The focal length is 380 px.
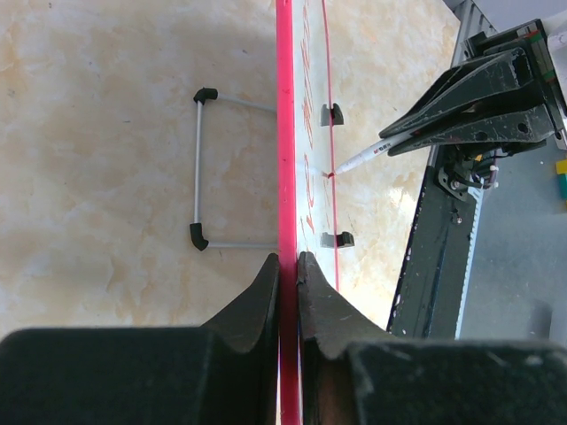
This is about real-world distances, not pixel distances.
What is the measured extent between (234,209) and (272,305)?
29.1cm

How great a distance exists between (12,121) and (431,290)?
0.49 metres

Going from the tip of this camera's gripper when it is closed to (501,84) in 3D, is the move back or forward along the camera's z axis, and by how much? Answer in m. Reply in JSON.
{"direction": "forward", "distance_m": 0.083}

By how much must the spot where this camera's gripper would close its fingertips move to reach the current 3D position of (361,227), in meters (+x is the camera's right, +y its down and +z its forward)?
(0.093, -0.001, 0.319)

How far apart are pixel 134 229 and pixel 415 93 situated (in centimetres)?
45.6

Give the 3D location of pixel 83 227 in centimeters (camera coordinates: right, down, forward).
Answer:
(-15.8, 1.2, 30.5)

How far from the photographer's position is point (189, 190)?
1.174ft

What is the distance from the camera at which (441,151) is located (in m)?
0.57

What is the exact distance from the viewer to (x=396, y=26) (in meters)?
0.58

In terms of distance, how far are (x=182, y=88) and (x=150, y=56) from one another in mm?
40

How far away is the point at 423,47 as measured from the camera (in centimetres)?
60.8

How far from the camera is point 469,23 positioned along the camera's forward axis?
697 mm

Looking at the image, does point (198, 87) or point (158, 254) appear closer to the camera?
point (158, 254)

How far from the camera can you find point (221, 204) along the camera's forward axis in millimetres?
373

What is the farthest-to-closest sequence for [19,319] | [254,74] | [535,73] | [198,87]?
1. [254,74]
2. [198,87]
3. [19,319]
4. [535,73]

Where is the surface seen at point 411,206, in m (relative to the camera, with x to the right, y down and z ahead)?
(0.177, -0.008, 0.525)

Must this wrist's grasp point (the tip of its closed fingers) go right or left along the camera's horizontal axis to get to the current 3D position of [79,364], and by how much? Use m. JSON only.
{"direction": "left", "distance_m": 0.021}

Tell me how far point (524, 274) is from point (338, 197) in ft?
1.38

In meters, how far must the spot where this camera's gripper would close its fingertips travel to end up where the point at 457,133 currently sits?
0.20

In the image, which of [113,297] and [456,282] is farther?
[456,282]

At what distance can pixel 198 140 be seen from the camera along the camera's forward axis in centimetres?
37.0

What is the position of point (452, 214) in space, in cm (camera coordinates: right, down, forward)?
(25.2, 0.3, 56.5)

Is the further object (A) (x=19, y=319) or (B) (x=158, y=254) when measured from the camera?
(B) (x=158, y=254)

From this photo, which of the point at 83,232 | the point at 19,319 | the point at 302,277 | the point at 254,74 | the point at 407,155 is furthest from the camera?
the point at 407,155

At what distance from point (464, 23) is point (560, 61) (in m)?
0.59

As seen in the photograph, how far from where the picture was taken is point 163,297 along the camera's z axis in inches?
12.95

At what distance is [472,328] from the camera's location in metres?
0.55
